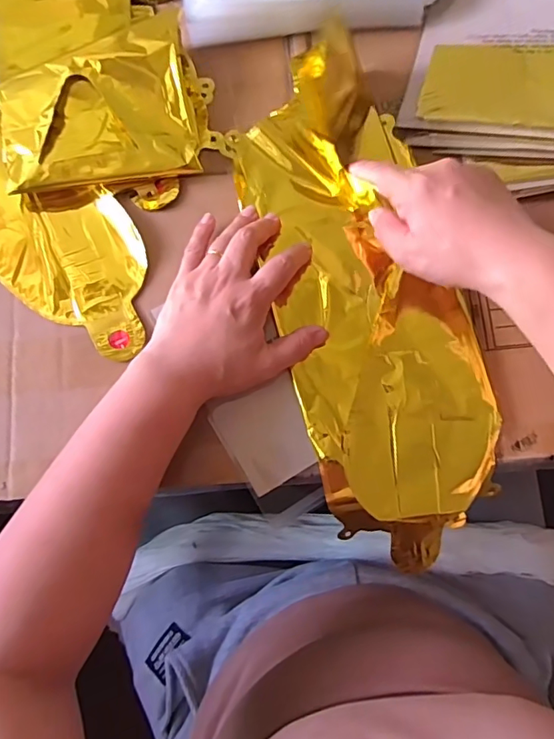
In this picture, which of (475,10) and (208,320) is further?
(475,10)

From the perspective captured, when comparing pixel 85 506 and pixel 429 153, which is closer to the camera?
pixel 85 506

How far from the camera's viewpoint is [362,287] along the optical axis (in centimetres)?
41.1

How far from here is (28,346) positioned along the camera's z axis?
39.4 centimetres

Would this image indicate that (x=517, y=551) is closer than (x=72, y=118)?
No

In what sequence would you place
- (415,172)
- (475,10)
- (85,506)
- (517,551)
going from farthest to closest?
1. (517,551)
2. (475,10)
3. (415,172)
4. (85,506)

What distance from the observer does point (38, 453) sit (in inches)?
14.81

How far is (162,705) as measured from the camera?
479mm

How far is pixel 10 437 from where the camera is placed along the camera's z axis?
381mm

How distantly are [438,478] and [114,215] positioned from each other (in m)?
0.319

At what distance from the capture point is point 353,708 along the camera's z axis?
0.271m

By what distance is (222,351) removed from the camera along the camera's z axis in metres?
0.349

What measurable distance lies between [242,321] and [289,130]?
0.603ft

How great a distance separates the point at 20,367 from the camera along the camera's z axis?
392 millimetres

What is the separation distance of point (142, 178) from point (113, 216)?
4.5 centimetres

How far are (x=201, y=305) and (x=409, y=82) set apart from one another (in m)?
0.278

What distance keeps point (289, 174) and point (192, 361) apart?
18.5cm

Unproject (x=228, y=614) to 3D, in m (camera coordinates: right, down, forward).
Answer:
(-0.045, 0.228, 0.475)

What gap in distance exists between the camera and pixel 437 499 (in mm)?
374

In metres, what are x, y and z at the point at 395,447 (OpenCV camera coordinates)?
(0.088, 0.058, 0.378)

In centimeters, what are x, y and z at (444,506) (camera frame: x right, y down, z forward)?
(12.3, 10.0, 37.4)

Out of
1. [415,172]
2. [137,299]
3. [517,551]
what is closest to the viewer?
[415,172]

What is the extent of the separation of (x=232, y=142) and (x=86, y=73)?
12.7cm
